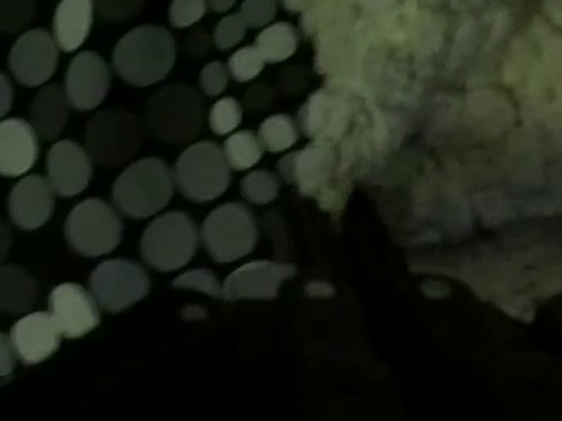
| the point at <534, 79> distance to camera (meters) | 0.165 |
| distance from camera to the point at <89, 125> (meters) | 0.322 |
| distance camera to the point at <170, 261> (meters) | 0.326 |
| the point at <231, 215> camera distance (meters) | 0.317 |
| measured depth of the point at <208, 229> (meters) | 0.320 |
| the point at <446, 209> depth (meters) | 0.166 |
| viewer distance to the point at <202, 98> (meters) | 0.312 |
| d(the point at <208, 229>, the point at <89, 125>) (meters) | 0.059 |
